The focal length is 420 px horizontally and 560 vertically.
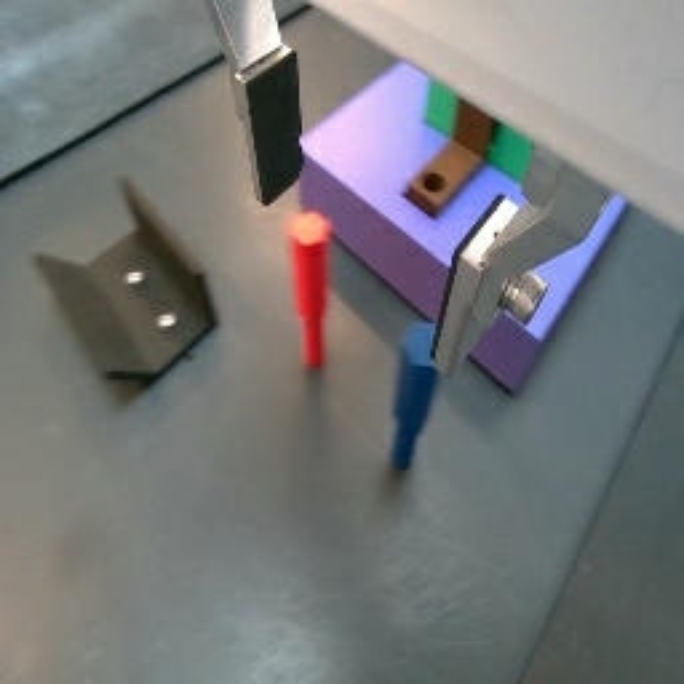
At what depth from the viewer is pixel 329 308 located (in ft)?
1.135

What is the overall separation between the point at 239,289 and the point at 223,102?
0.226m

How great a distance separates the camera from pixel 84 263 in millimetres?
372

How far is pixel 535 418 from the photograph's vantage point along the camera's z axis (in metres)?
0.299

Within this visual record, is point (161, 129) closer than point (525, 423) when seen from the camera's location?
No

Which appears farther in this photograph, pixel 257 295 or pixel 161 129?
pixel 161 129

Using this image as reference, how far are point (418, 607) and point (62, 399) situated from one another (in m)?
0.274

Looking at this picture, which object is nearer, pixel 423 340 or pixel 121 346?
pixel 423 340

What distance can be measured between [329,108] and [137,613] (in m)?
0.416

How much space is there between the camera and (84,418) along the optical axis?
0.989 ft

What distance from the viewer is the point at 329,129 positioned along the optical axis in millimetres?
368

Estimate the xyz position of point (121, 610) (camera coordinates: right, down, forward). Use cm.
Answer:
(-12.6, 11.9, 24.4)

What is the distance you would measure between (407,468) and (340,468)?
0.148 feet

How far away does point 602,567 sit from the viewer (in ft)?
0.770

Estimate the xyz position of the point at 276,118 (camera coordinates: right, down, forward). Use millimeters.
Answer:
(-21, -60, 150)

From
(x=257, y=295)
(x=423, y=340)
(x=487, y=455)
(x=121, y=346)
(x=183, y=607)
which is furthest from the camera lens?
(x=257, y=295)

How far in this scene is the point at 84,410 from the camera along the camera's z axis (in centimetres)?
30.4

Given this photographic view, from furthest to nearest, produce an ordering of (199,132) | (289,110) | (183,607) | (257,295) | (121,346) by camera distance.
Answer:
(199,132)
(257,295)
(121,346)
(183,607)
(289,110)

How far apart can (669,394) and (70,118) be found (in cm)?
58.2

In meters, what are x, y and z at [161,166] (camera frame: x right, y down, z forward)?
(-0.181, -0.137, 0.434)

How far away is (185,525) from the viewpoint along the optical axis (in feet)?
0.874

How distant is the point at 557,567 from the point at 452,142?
0.808 ft

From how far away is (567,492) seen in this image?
0.899 ft
